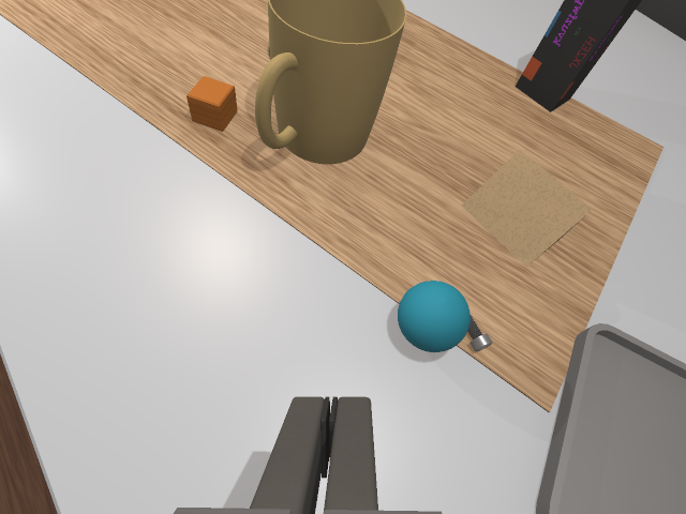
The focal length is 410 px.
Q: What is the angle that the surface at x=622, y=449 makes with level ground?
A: around 0 deg
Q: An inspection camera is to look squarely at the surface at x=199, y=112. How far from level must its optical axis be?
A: around 0 deg
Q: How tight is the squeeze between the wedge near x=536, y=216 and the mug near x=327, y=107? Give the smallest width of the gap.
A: around 9.2 cm
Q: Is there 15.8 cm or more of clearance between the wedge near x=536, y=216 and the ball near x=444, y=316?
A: no
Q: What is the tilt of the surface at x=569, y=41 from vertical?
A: around 0 deg
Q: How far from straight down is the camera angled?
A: around 31 deg
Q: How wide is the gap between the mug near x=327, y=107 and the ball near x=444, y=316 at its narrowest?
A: around 12.4 cm
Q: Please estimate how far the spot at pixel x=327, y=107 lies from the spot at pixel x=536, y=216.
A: around 17.1 cm
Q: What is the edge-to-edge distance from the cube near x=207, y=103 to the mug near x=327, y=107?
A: around 3.3 cm
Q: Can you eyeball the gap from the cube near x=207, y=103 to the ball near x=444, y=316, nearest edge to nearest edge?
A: around 19.7 cm
